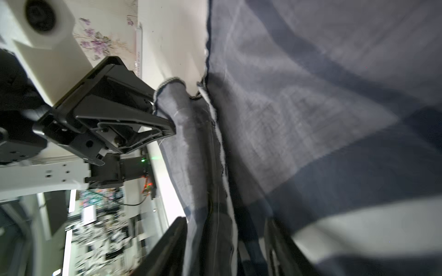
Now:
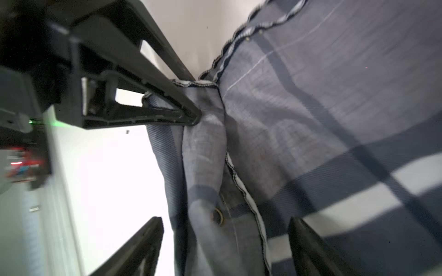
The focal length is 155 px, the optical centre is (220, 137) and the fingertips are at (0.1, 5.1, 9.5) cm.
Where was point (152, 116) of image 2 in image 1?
[147, 136]
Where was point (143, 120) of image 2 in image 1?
[146, 140]
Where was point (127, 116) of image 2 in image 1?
[137, 140]
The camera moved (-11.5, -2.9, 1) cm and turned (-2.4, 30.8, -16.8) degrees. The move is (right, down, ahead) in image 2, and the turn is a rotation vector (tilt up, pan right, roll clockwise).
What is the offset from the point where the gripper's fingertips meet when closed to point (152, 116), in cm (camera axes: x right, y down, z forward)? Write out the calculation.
Match in image 1: (147, 136)
Lens distortion: small
With the camera's turn undone = (147, 136) rotated by (2.4, -30.8, 16.8) degrees = (-1, 75)
Disparity in x = -1 - 152 = -153 px
Pixels from centre = -1 - 220 = -221 px
Depth = (focal length * move right - pixels from centre * move ahead) / disparity = (155 * (-11.5) - (-221) * 1) / (-153) = (-1782.5 - (-221)) / (-153) = -1561.5 / (-153) = 10.2 cm
Right of the camera = (x - centre x) * depth / focal length = (152 - 220) * 10.2 / 155 = -4.5 cm
Down from the camera = (y - centre y) * depth / focal length = (116 - 137) * 10.2 / 155 = -1.4 cm
Offset = (right, down, depth) - fingertips = (-4.5, -1.4, 10.2) - (0.1, 5.1, 9.5) = (-4.6, -6.5, 0.7) cm
Between the fingers? no
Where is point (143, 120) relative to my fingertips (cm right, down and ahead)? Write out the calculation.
Match in image 1: (146, 140)
Lens distortion: small
With the camera's turn undone = (146, 140) rotated by (2.4, -30.8, 16.8) degrees = (-6, 81)
Disparity in x = -6 - 143 = -149 px
Pixels from centre = -6 - 220 = -226 px
Depth = (focal length * move right - pixels from centre * move ahead) / disparity = (155 * (-11.5) - (-226) * 1) / (-149) = (-1782.5 - (-226)) / (-149) = -1556.5 / (-149) = 10.4 cm
Right of the camera = (x - centre x) * depth / focal length = (143 - 220) * 10.4 / 155 = -5.2 cm
Down from the camera = (y - centre y) * depth / focal length = (120 - 137) * 10.4 / 155 = -1.1 cm
Offset = (right, down, depth) - fingertips = (-5.2, -1.1, 10.4) - (0.1, 5.1, 9.5) = (-5.3, -6.2, 0.9) cm
Between the fingers? no
